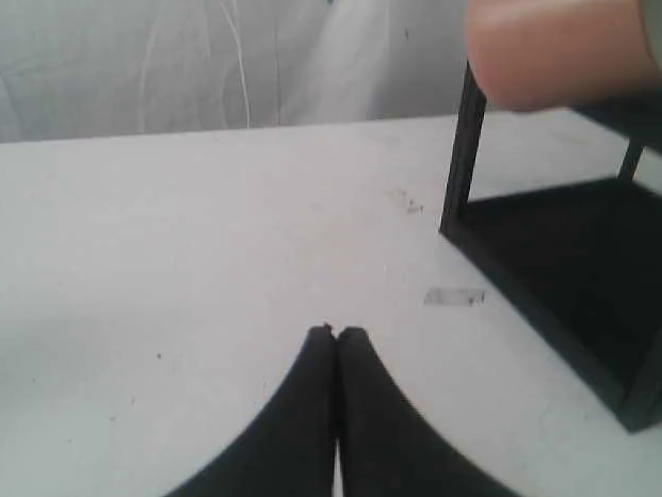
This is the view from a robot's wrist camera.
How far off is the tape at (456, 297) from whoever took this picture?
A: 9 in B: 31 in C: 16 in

C

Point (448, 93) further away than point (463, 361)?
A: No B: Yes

B

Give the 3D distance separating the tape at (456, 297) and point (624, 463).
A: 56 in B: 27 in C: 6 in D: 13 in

C

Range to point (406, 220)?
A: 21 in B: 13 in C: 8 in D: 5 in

A

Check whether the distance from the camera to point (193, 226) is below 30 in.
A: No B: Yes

B

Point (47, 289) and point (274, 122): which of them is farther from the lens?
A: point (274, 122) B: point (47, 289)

A

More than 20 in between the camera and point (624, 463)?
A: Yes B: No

B

